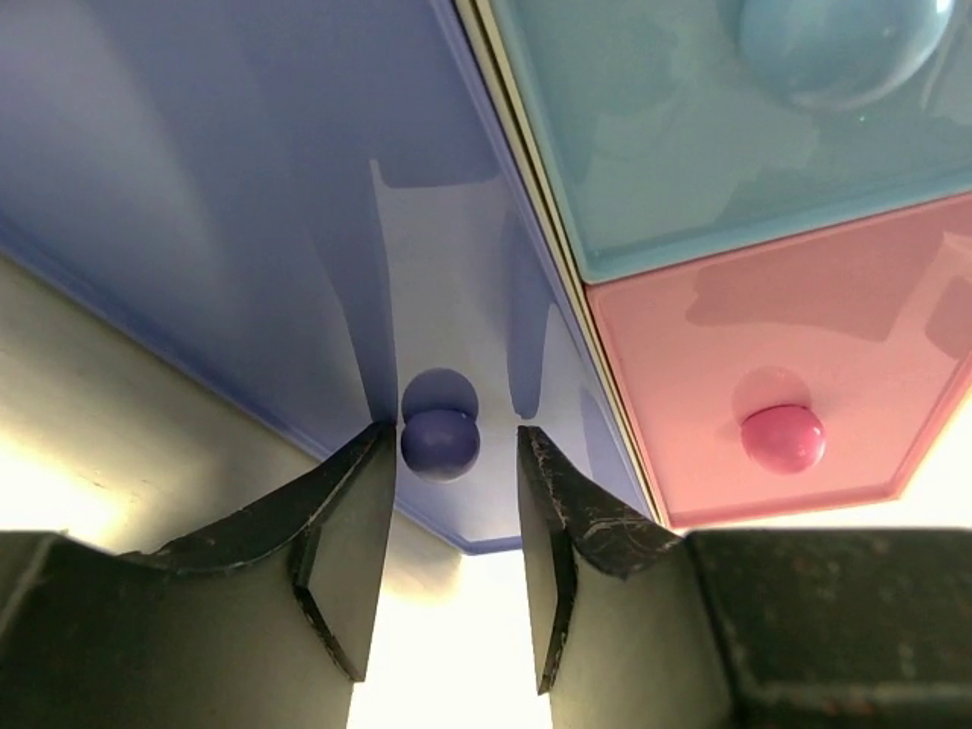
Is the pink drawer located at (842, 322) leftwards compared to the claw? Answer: No
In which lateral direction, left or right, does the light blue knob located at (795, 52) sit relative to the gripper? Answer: right
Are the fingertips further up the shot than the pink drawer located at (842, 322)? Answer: No
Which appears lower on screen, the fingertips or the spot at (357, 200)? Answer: The fingertips
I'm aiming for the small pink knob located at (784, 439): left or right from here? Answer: right
